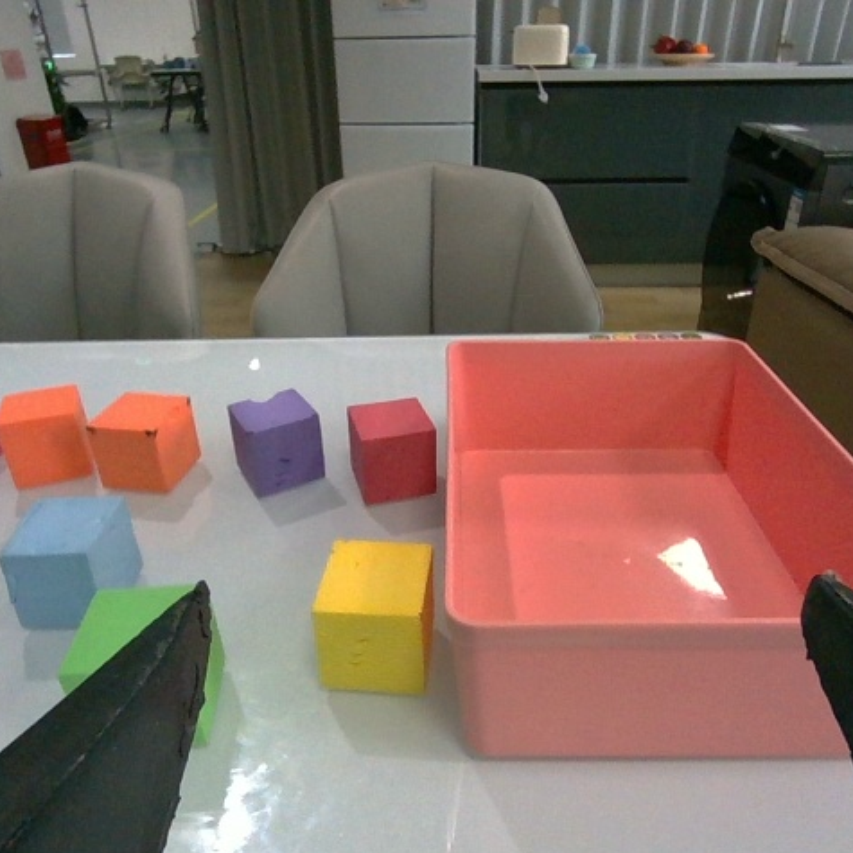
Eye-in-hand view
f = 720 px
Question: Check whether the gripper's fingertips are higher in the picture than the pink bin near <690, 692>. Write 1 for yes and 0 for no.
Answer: 1

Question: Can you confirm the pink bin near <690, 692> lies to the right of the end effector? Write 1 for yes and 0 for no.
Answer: 1

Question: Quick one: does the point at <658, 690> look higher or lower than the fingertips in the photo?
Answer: lower

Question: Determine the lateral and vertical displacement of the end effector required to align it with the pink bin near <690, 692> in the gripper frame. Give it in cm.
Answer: 12.0cm right, 20.3cm down

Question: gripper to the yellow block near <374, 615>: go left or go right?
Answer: left

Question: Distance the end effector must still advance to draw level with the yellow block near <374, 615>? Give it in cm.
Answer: approximately 20.5cm

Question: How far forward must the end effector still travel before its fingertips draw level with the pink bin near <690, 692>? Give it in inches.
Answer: approximately 6.2in

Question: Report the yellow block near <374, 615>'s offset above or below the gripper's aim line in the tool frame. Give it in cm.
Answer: 20.0cm down

